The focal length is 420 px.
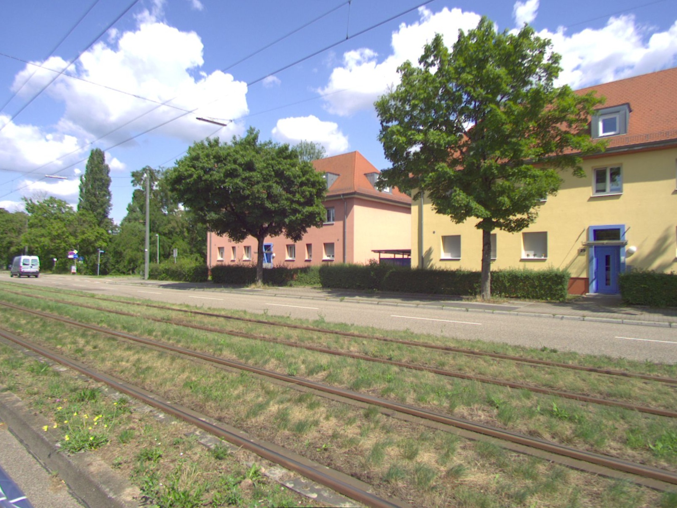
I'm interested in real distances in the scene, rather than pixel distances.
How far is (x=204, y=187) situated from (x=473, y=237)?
619 inches

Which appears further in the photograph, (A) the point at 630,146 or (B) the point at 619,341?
(A) the point at 630,146

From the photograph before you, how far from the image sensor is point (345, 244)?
33.0 metres

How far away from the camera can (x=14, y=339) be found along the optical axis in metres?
7.15

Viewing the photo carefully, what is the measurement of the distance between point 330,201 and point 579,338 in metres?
26.2

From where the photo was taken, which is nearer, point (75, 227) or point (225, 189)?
point (225, 189)

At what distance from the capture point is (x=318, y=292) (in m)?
24.1

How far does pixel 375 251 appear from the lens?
31.7m

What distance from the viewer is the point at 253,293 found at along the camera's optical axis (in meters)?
24.3

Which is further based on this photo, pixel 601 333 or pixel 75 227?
pixel 75 227

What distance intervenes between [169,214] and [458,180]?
53917 mm

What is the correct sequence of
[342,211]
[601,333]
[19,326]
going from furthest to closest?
[342,211], [601,333], [19,326]

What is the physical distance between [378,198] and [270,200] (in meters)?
10.5

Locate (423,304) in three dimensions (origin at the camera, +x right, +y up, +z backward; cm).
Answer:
(348, -201, -1760)

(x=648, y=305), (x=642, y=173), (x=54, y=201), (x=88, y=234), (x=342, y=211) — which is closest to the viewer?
(x=648, y=305)

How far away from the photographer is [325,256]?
34796 mm

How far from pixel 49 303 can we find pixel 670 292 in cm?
2181

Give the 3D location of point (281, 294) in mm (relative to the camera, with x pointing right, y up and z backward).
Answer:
(-3269, -2204, -23743)

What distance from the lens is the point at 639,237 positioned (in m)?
19.5

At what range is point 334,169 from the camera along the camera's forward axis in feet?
125

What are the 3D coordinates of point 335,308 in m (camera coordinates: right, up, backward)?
(-0.11, -2.00, -15.97)

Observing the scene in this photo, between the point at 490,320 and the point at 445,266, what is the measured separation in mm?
12522

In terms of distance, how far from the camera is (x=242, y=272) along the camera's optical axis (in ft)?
101
